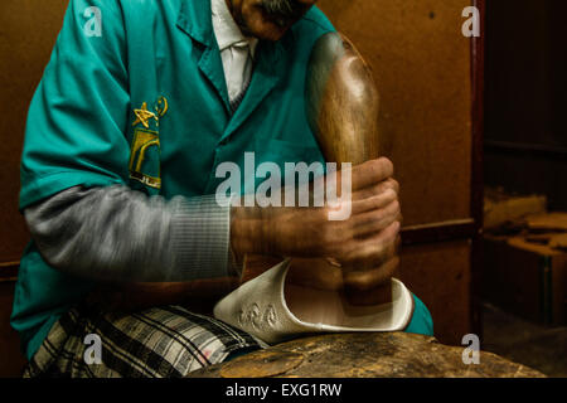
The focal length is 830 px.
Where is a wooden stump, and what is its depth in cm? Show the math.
Location: (366, 360)
Edge pixels: (192, 373), (542, 375)
Span in pixels = sqrt((542 - 192)^2 + (375 - 373)^2) = 350 px
Real span: about 38.2 cm
Depth = focal length * real span / span in pixels = 830 * 38.2 / 350 = 90.6 cm
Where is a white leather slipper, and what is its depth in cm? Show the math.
Location: (305, 310)
Edge pixels: (217, 305), (411, 312)
Span in pixels = sqrt((411 - 217)^2 + (312 - 305)^2) = 194 px
Real span: about 23.2 cm
Depth = focal length * real span / span in pixels = 830 * 23.2 / 194 = 99.3 cm
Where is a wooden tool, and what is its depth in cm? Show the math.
Location: (339, 144)
Edge pixels: (326, 287), (344, 38)
Span in pixels = sqrt((344 - 326)^2 + (287 - 38)^2) = 250 px
Real span: about 30.1 cm
Depth = focal length * real span / span in pixels = 830 * 30.1 / 250 = 99.9 cm
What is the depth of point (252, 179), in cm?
107.0
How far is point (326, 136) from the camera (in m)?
1.01
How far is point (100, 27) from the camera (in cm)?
98.8
